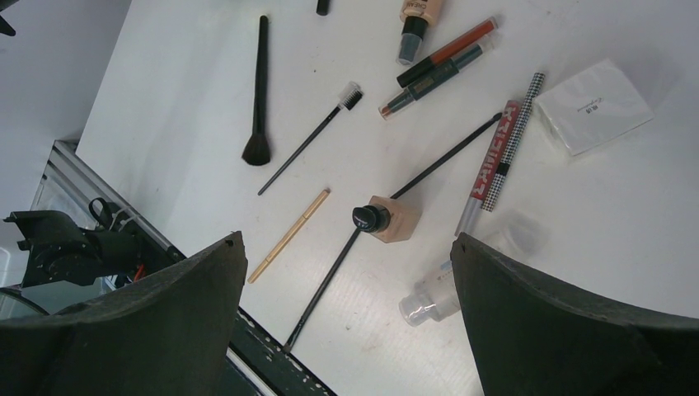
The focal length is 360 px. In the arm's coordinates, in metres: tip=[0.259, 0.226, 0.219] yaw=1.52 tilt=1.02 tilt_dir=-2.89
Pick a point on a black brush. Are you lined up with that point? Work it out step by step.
Black brush: pixel (255, 153)
Going straight down, the gripper lands at: (448, 226)
Gap right in the picture ≈ -0.226 m
Gap up in the picture ≈ 0.087 m
Picture right, in the arm's axes = (cos(yaw), sin(yaw)) = (cos(1.52), sin(1.52)) = (0.051, 0.999)
Picture up, in the arm's axes = (-sin(yaw), cos(yaw)) = (-0.999, 0.051)
Move = gap right · picture right + gap up · picture up = -0.226 · (0.051, 0.999) + 0.087 · (-0.999, 0.051) = (-0.098, -0.221) m
Goal = tip + move = (0.259, 0.226) + (-0.098, -0.221) = (0.161, 0.005) m
Length of the move = √((-0.098)² + (-0.221)²) = 0.242 m
Lined up (within 0.02 m)? 0.242 ≥ 0.02, so no
